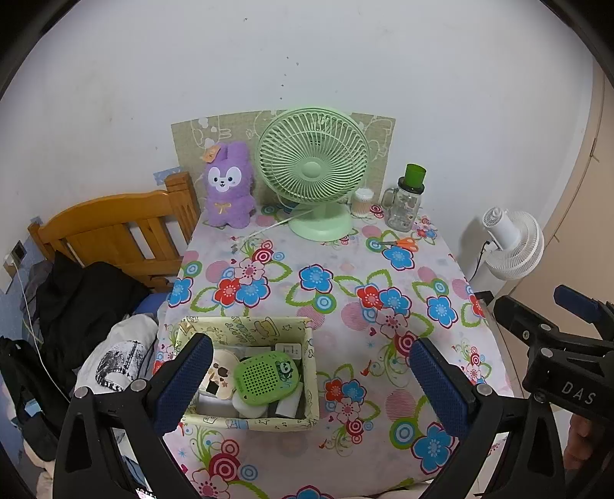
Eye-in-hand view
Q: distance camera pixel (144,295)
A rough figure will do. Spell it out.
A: seventy-eight centimetres
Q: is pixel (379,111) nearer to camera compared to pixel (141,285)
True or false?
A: true
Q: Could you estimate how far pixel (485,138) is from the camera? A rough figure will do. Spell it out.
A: fifty-six centimetres
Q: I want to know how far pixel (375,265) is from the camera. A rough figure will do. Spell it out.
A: fifty-four centimetres
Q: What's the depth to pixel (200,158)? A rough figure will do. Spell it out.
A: fifty-eight centimetres
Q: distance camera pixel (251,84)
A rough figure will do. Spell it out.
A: forty-six centimetres
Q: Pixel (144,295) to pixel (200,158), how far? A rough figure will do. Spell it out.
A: sixty centimetres
